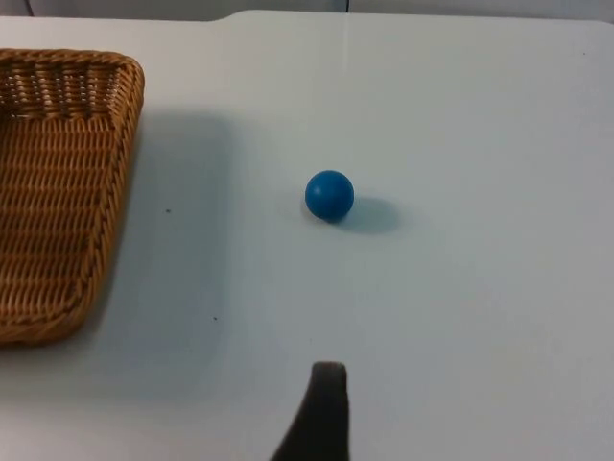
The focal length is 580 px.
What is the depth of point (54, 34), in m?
0.681
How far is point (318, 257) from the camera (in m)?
0.499
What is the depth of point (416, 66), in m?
0.677
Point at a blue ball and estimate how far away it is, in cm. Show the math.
Pixel: (328, 195)
Endpoints: (307, 184), (351, 206)
Apparent span = √((351 - 307)² + (206 - 184)²) = 49 px
Real span ≈ 4.3 cm
Distance = focal length · real span / apparent span = 580 · 4.3 / 49 = 50.9 cm
